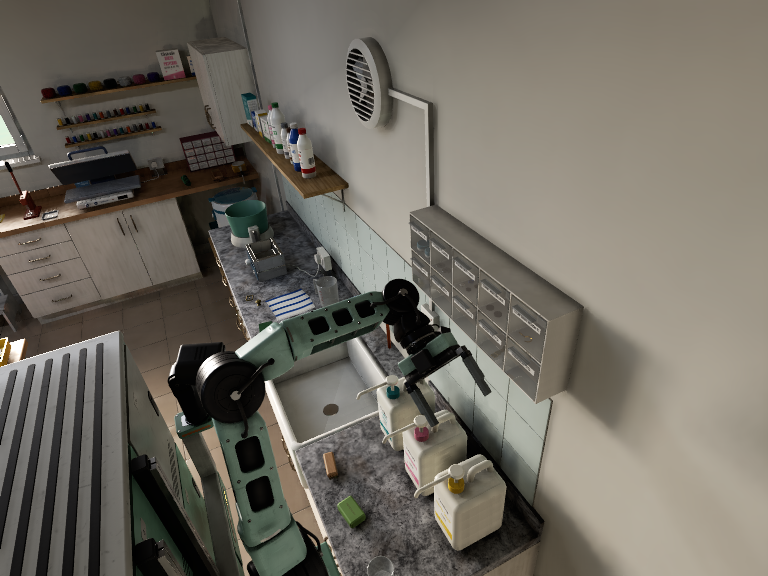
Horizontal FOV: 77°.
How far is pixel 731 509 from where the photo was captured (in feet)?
2.539

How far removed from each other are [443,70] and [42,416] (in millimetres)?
1056

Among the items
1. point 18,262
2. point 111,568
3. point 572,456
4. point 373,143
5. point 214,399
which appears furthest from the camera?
point 18,262

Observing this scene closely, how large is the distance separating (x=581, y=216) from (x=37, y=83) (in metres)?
4.165

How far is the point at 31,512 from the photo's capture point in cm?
61.9

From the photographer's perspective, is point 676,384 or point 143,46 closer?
point 676,384

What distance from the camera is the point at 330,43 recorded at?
172.3 centimetres

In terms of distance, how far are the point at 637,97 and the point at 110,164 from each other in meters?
3.935

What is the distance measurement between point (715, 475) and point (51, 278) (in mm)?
4258

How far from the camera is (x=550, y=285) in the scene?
1.007 meters

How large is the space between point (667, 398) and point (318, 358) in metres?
1.720

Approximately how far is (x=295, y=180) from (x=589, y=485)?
5.239 feet

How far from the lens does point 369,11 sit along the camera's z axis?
137.9 centimetres

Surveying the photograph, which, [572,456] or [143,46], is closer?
[572,456]

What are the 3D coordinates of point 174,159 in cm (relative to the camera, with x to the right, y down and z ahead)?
(-182.9, -112.2, 418.0)

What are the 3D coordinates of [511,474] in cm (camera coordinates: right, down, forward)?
(38.5, 56.4, 144.8)

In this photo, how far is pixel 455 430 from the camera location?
145.2cm

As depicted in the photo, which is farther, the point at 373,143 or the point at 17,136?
the point at 17,136

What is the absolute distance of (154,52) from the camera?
3.739 metres

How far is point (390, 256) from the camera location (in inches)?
71.47

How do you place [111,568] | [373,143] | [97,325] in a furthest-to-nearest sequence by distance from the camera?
[97,325] → [373,143] → [111,568]

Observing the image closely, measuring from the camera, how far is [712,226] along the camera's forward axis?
661 millimetres

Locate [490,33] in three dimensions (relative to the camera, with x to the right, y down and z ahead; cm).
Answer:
(21.1, -50.3, 94.7)
